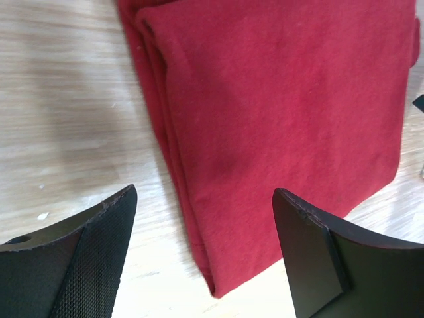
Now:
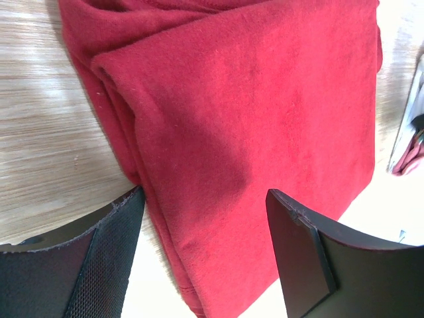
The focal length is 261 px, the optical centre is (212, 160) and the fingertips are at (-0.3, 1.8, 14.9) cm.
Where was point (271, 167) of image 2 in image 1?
[288, 141]
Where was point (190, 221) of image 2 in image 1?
[206, 176]
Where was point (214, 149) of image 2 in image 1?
[235, 110]
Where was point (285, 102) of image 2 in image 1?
[309, 80]
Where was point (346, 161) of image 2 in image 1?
[368, 151]
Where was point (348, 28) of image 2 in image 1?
[384, 15]
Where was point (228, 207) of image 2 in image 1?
[243, 171]
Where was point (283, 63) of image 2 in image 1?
[310, 40]
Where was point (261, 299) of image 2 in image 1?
[266, 272]
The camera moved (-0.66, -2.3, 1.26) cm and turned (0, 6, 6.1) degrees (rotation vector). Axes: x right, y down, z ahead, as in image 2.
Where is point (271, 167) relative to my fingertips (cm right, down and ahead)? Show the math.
Match in image 1: (288, 141)
Lens distortion: small
Corrected for the turn = (288, 141) rotated by (0, -6, -6.1) degrees = (257, 135)
Disparity in y = 135 - 167 = -32 px
Pixels from centre = 135 - 160 = -25 px
Depth = (focal length * move down - pixels from centre * move ahead) / disparity = (261 * (-2.3) - (-25) * 1.26) / (-32) = (-600.3 - (-31.5)) / (-32) = -568.8 / (-32) = 17.8 cm
Right of the camera = (x - centre x) * depth / focal length = (271 - 212) * 17.8 / 261 = 4.0 cm
Down from the camera = (y - centre y) * depth / focal length = (167 - 160) * 17.8 / 261 = 0.5 cm
From the fingertips = (right, down, depth) - fingertips = (4.0, 0.5, 17.8) - (-0.3, 1.8, 14.9) = (4.3, -1.3, 2.9) cm
Between the fingers? no
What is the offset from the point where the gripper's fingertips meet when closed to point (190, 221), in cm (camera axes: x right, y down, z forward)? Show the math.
Match in image 1: (206, 176)
Lens distortion: small
Corrected for the turn = (206, 176) rotated by (0, -6, -6.1) degrees = (180, 178)
Disparity in y = 178 - 221 = -43 px
Pixels from centre = 178 - 160 = 18 px
Depth = (focal length * move down - pixels from centre * move ahead) / disparity = (261 * (-2.3) - 18 * 1.26) / (-43) = (-600.3 - 22.68) / (-43) = -622.98 / (-43) = 14.5 cm
Right of the camera = (x - centre x) * depth / focal length = (190 - 212) * 14.5 / 261 = -1.2 cm
Down from the camera = (y - centre y) * depth / focal length = (221 - 160) * 14.5 / 261 = 3.4 cm
From the fingertips = (right, down, depth) - fingertips = (-1.2, 3.4, 14.5) - (-0.3, 1.8, 14.9) = (-0.9, 1.6, -0.4) cm
Between the fingers? yes
